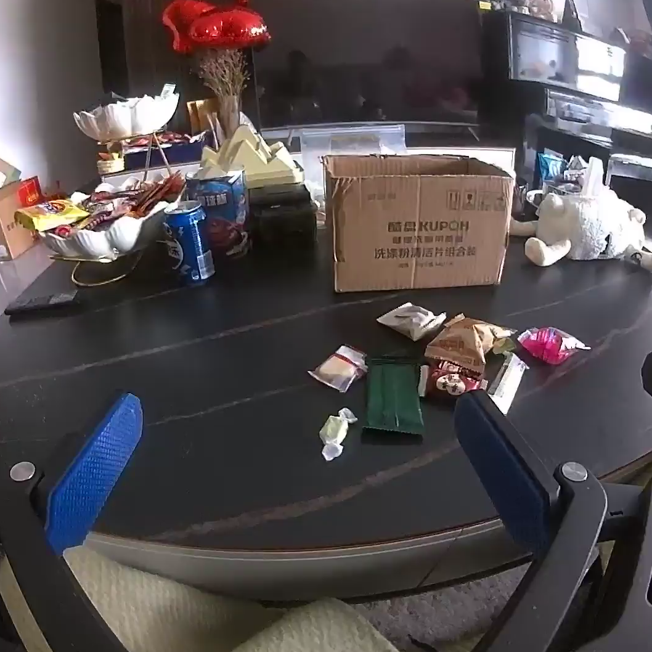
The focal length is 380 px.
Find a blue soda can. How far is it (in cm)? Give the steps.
Pixel: (184, 225)
Edge pixels: (167, 246), (206, 239)
Span in pixels = sqrt((206 - 167)**2 + (246 - 239)**2) = 40 px
Real span ~ 5.5 cm
Depth = focal length * real span / span in pixels = 380 * 5.5 / 40 = 52.2 cm
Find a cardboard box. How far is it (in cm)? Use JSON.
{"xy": [407, 219], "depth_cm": 42.9}
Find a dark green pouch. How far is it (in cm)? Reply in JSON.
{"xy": [393, 378], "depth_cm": 33.7}
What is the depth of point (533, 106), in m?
1.338
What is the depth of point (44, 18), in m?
2.003
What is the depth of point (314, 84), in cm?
163.9
